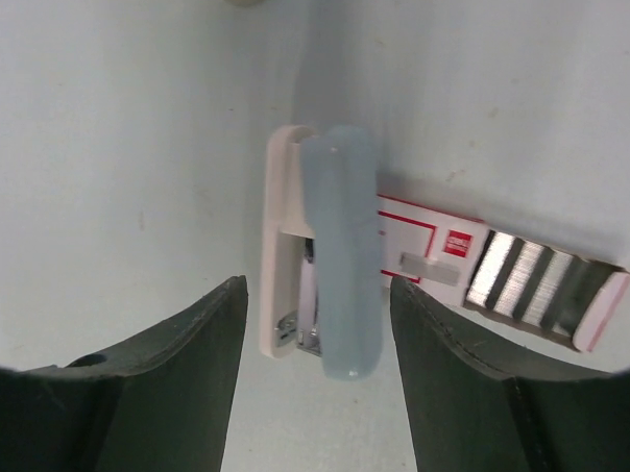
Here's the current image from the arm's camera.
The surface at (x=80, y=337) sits 9.2 inches from the camera.
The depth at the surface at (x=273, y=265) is 7.0 inches.
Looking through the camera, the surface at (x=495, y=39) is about 6.5 inches away.
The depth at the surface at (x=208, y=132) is 7.7 inches.
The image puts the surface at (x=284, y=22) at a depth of 7.1 inches.
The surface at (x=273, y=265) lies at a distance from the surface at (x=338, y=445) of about 4.3 inches.
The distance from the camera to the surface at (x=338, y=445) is 8.4 inches.
